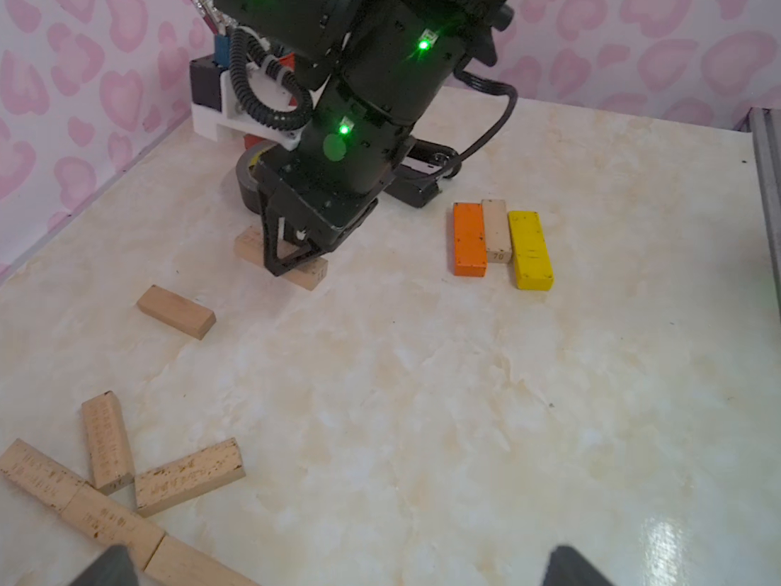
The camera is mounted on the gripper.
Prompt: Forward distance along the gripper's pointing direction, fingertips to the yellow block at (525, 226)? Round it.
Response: roughly 39 cm

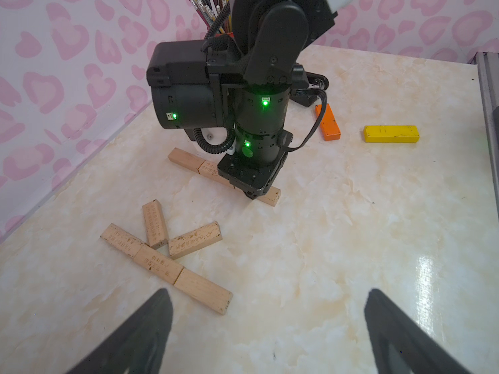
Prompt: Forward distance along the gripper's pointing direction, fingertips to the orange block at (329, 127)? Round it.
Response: roughly 36 cm

